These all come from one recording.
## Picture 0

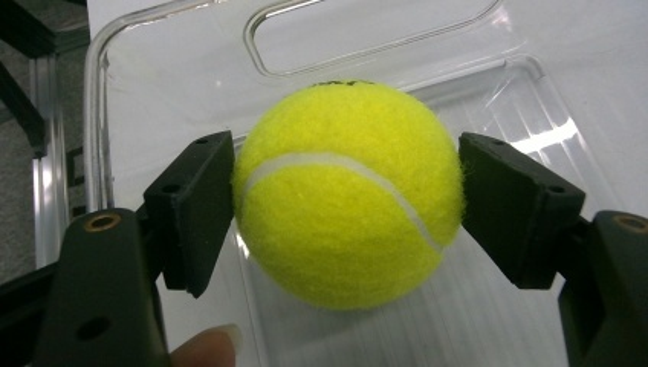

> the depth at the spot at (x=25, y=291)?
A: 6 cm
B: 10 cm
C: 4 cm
A
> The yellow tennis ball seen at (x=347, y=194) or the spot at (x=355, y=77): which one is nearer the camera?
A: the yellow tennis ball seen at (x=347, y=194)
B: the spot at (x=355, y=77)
A
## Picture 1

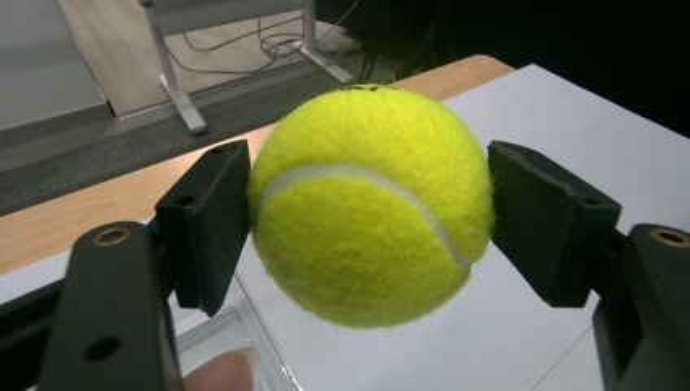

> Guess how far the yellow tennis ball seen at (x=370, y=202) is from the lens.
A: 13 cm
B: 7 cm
B
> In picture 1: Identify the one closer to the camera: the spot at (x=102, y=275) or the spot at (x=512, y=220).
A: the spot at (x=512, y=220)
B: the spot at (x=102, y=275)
B
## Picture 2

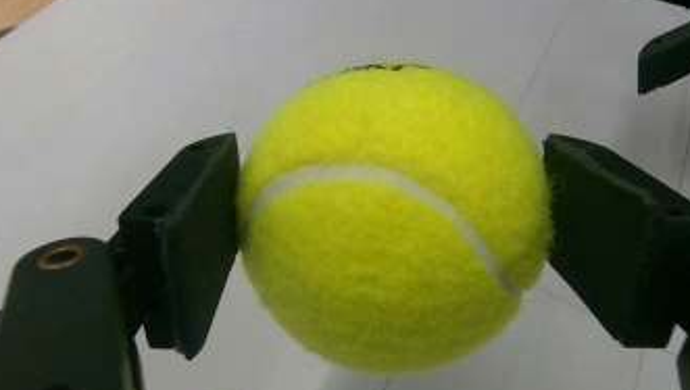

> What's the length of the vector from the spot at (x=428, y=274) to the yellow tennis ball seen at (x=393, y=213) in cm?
1 cm.
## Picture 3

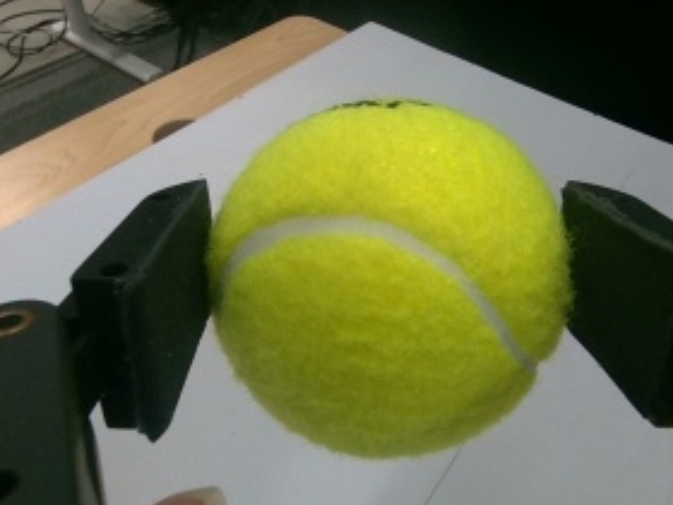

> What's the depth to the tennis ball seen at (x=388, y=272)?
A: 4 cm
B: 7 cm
B
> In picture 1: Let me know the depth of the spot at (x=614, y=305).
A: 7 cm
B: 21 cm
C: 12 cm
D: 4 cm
A
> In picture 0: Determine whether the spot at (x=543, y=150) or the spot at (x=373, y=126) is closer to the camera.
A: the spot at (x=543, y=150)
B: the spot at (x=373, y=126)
B
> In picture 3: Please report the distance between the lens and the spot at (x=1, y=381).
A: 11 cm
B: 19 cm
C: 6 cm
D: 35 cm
C
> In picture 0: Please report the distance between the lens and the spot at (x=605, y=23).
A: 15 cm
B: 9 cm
A
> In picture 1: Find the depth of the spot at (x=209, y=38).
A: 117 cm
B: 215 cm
B
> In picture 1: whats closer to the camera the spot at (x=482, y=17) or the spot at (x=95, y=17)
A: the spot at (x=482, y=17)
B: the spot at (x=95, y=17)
A
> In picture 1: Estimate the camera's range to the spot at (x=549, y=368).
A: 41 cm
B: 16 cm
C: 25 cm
C
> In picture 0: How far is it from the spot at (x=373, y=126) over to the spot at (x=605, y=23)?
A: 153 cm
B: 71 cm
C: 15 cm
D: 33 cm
C
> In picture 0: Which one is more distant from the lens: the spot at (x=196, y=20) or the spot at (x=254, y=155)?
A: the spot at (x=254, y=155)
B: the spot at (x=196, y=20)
B
